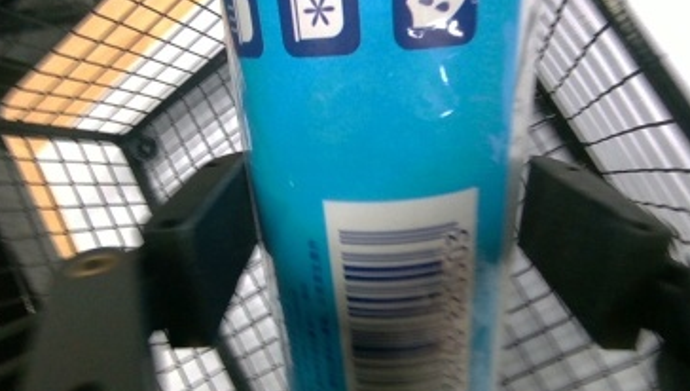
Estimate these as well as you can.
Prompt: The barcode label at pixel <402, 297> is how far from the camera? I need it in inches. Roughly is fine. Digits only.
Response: 3

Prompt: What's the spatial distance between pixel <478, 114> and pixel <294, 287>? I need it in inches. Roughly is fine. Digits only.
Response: 2

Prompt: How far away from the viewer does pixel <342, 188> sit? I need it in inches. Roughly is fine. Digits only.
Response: 3

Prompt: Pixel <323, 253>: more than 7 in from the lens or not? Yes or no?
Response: no

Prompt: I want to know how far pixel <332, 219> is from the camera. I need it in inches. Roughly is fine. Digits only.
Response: 3

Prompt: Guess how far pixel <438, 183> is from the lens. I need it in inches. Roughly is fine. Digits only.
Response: 3

